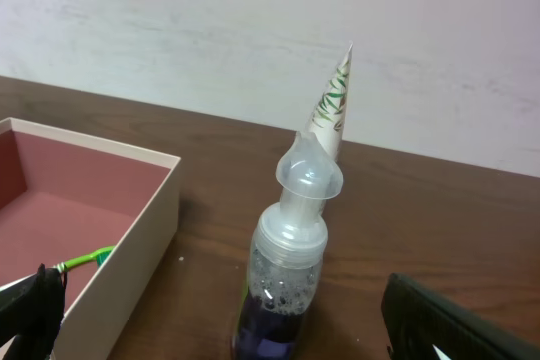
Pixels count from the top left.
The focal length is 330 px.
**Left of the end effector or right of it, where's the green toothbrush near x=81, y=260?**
Left

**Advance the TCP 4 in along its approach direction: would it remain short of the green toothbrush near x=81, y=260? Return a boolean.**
True

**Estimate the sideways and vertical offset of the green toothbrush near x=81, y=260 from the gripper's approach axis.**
Left 5.2 in / down 4.8 in

